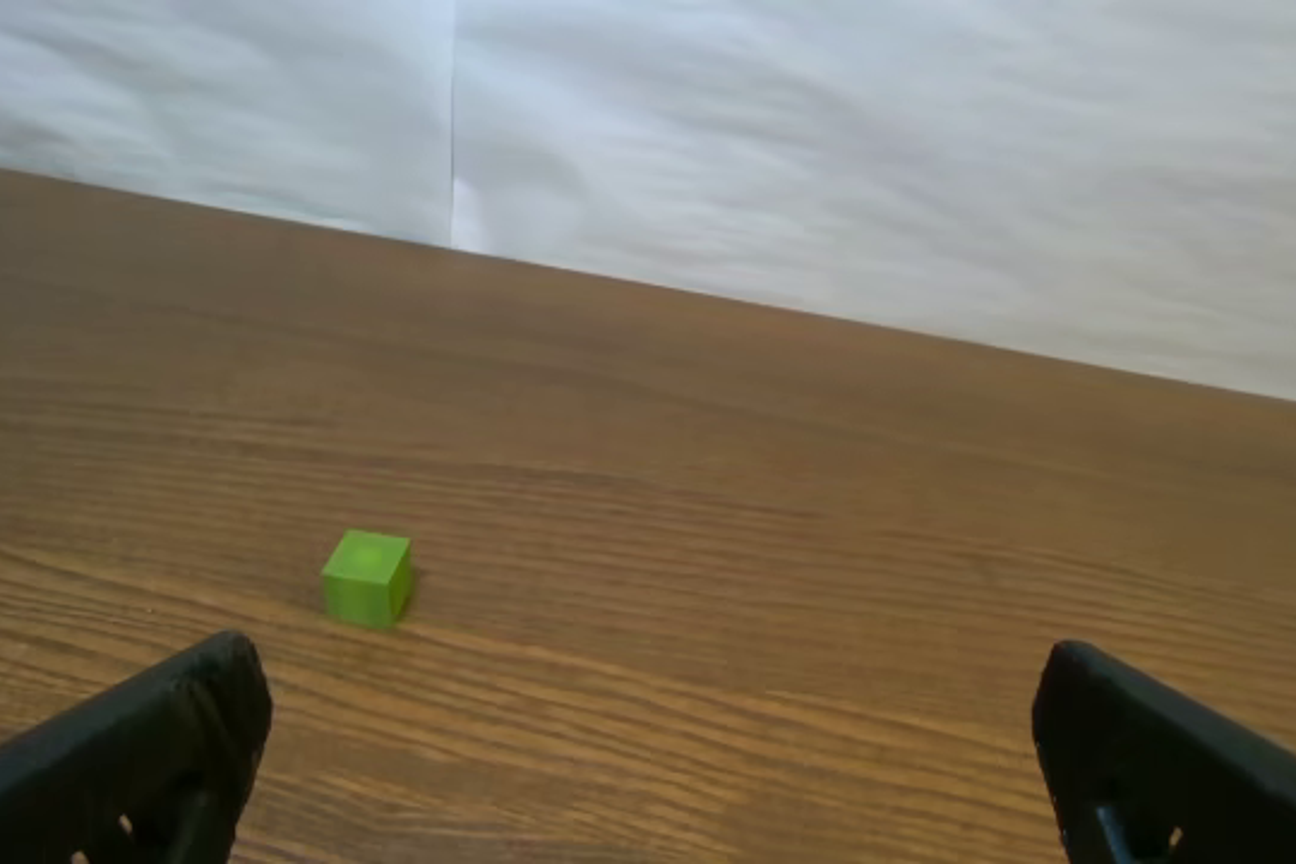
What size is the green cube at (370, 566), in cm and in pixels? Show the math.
True size ≈ 3.7 cm
Edge pixels: (360, 625), (376, 533)
Size in the image = √((376 − 360)² + (625 − 533)²) = 93 px
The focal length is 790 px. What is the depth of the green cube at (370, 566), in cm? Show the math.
Distance = focal length × true size ÷ size in the image = 790 × 3.7 ÷ 93 = 31.4 cm
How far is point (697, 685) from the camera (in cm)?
30.9
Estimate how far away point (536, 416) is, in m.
0.458
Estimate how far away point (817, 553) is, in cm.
39.0
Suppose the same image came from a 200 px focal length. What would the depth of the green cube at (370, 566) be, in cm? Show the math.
Distance = focal length × true size ÷ size in the image = 200 × 3.7 ÷ 93 = 8.0 cm
